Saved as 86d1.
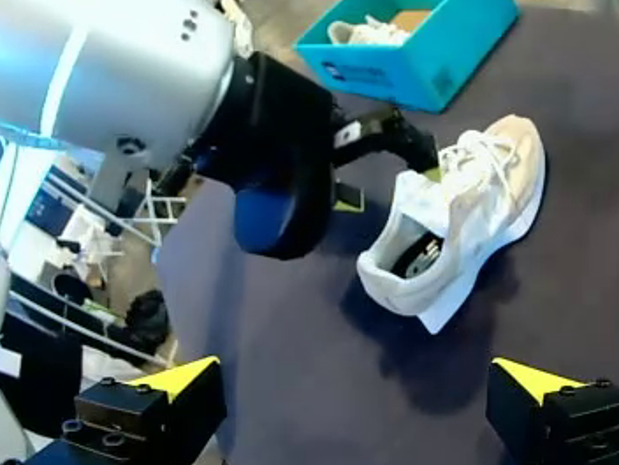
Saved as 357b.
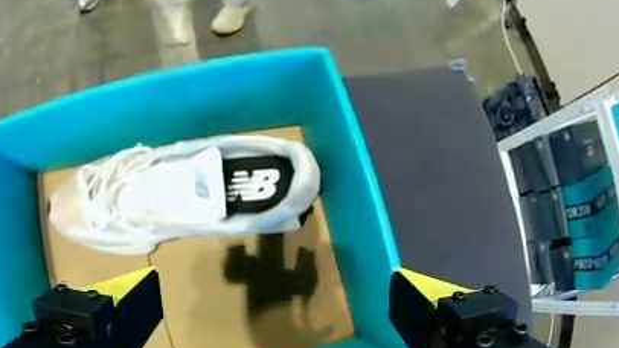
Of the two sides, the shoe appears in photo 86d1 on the right.
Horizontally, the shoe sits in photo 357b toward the left.
